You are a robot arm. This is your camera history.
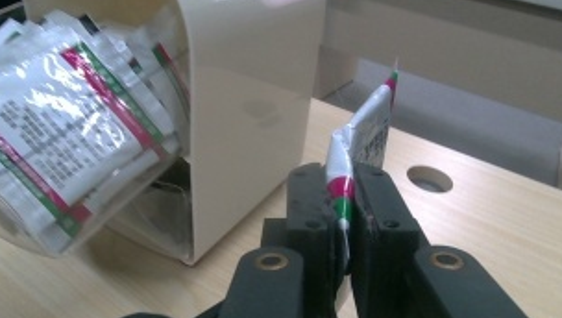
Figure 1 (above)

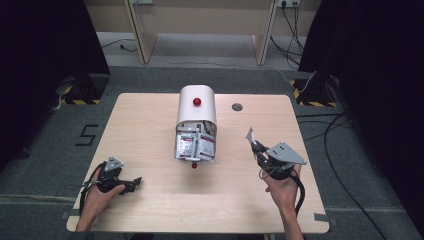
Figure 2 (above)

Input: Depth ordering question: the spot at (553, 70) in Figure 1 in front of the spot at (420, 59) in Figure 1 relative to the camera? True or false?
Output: true
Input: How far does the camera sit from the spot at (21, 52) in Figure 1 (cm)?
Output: 19cm
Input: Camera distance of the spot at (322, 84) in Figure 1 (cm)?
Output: 203cm
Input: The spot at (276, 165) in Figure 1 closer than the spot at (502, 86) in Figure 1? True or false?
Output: true
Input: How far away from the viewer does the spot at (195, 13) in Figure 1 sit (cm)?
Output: 19cm
